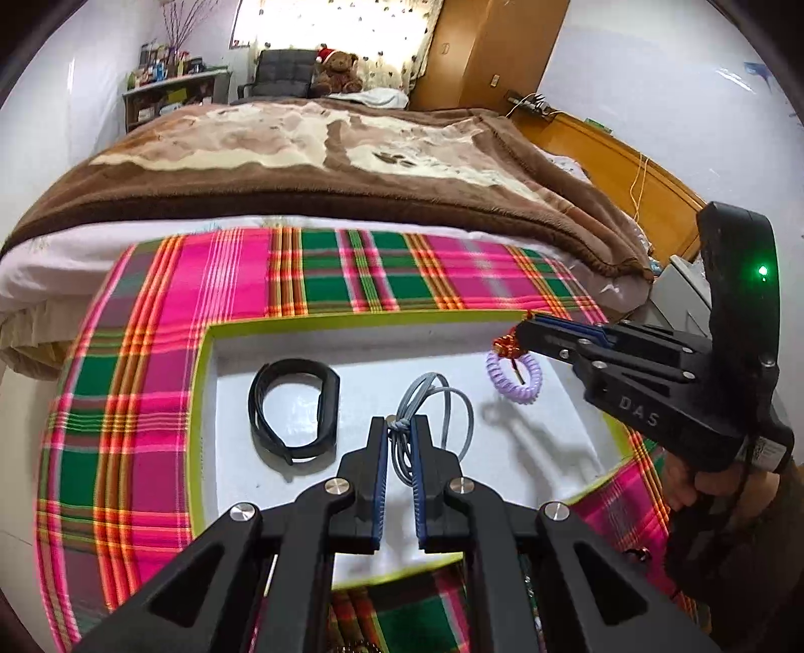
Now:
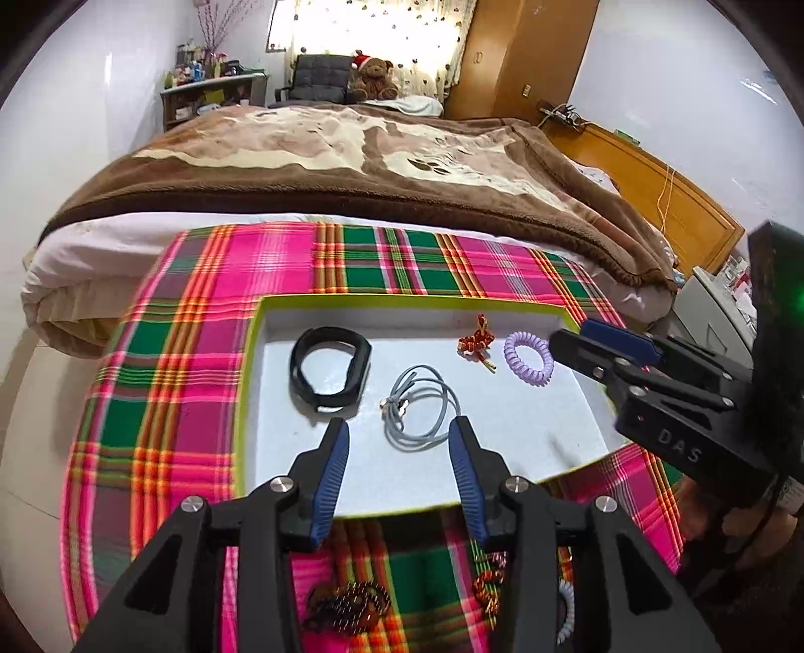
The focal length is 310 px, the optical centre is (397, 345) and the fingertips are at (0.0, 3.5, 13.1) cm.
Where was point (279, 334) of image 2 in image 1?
[232, 366]
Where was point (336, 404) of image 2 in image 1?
[310, 454]
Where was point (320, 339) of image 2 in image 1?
[280, 373]
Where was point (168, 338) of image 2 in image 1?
[115, 376]
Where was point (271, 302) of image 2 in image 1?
[219, 328]
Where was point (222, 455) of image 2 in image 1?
[182, 514]
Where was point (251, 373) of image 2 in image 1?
[201, 416]
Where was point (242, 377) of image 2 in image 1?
[191, 421]
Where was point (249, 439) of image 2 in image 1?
[205, 496]
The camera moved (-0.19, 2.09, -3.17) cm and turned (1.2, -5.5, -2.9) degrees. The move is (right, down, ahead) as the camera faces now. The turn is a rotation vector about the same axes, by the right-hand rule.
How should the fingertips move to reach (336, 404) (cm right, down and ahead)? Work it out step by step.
Match in image 1: (310, 454)
Lens distortion: too large to triangulate
Depth ≈ 18.9 cm
Right of the camera = (x - centre x) * depth / focal length = (336 - 397) * 18.9 / 310 = -3.7 cm
Down from the camera = (y - centre y) * depth / focal length = (404 - 345) * 18.9 / 310 = 3.6 cm
From the fingertips = (right, down, depth) - fingertips = (-3.7, 3.6, 18.9) - (0.0, 3.5, 13.1) = (-3.7, 0.1, 5.8) cm
Between the fingers? no
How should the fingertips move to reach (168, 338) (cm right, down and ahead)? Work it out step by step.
Match in image 1: (115, 376)
Lens distortion: too large to triangulate
Depth ≈ 20.1 cm
Right of the camera ≈ -18.5 cm
Down from the camera ≈ -0.6 cm
From the fingertips = (right, down, depth) - fingertips = (-18.5, -0.6, 20.1) - (0.0, 3.5, 13.1) = (-18.5, -4.1, 7.0) cm
Between the fingers? no
